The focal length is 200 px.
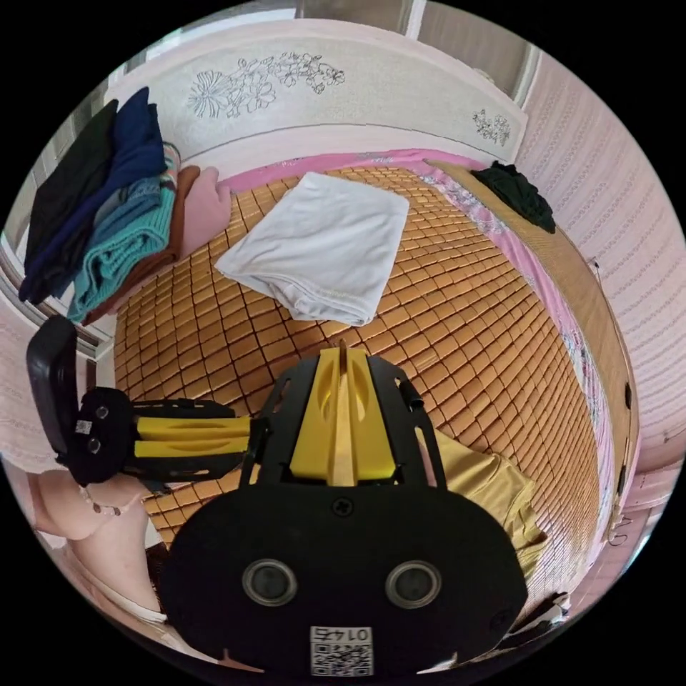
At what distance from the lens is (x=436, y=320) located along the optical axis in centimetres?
25.8

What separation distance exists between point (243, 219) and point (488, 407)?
511mm

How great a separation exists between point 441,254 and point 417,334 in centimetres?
17.7

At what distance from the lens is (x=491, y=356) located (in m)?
0.25

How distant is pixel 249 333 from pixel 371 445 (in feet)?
0.71

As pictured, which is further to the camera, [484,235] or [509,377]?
[484,235]

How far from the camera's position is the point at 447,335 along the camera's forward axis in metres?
0.25

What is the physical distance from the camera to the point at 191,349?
21.7 centimetres

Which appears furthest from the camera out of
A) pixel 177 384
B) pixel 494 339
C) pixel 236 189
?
pixel 236 189

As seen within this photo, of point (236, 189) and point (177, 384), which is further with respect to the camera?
point (236, 189)

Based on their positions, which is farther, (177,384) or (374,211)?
(374,211)

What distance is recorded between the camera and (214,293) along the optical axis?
0.807 feet

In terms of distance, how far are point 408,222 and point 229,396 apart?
0.41 metres

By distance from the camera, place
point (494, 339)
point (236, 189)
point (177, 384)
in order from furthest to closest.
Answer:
1. point (236, 189)
2. point (494, 339)
3. point (177, 384)

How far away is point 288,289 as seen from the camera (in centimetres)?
21.9

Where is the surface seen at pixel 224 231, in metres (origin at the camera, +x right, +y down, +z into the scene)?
(-0.220, -0.216, 0.288)

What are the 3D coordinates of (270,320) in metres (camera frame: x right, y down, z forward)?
(-0.093, -0.037, 0.238)

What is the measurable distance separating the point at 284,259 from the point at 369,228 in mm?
145

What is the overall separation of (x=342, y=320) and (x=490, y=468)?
0.27 m

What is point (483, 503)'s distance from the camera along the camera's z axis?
0.18m

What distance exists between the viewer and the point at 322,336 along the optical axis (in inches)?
9.34

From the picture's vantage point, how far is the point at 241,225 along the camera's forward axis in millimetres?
295

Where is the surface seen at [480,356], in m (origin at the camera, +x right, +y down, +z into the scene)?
(0.193, 0.008, 0.246)
